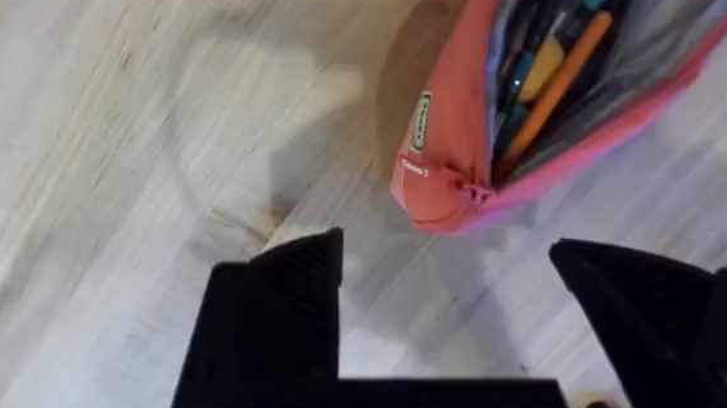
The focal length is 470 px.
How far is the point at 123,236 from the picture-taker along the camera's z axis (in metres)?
0.331

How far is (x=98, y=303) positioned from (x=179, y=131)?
0.147 metres

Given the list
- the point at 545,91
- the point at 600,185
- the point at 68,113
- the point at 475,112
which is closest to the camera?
the point at 475,112

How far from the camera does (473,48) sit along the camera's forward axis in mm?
262

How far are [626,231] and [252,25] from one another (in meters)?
0.301

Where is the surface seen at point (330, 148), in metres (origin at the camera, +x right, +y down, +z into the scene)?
(-0.023, -0.039, 0.325)

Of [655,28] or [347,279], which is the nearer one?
[655,28]

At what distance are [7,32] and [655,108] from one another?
0.387 meters

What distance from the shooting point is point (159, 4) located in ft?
0.977

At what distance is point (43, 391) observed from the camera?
1.169 ft

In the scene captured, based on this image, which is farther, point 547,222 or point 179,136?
point 547,222

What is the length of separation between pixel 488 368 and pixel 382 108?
0.220 m

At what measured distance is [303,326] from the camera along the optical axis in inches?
5.38

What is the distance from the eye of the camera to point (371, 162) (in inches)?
12.95

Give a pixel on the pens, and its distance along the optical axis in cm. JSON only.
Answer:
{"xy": [561, 82], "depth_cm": 28.2}

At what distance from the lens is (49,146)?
0.314 metres

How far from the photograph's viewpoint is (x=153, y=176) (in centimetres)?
32.2

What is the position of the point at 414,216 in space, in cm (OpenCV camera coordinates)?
(3.3, 0.8, 30.6)
